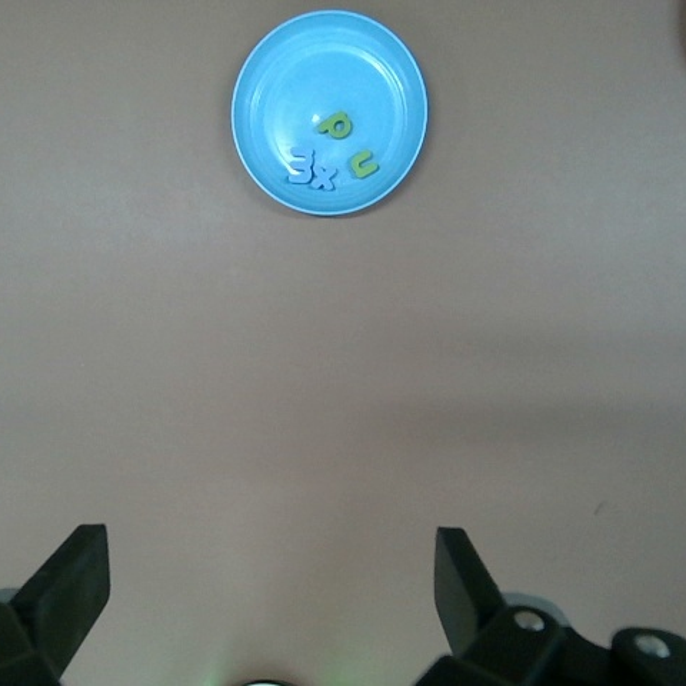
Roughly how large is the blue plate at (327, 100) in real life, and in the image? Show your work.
Physical span ≈ 19.8 cm
Edges: (258, 184), (400, 41)
Span in the image = √((400 − 258)² + (184 − 41)²) = 202 px
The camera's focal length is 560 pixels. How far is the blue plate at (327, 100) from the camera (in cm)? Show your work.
Distance from the camera = focal length × physical span / span in the image = 560 × 19.8 / 202 = 54.9 cm
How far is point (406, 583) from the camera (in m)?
0.663
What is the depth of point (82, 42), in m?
0.585
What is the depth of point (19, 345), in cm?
64.1
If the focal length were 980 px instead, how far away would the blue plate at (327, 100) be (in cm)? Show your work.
Distance from the camera = focal length × physical span / span in the image = 980 × 19.8 / 202 = 96.1 cm
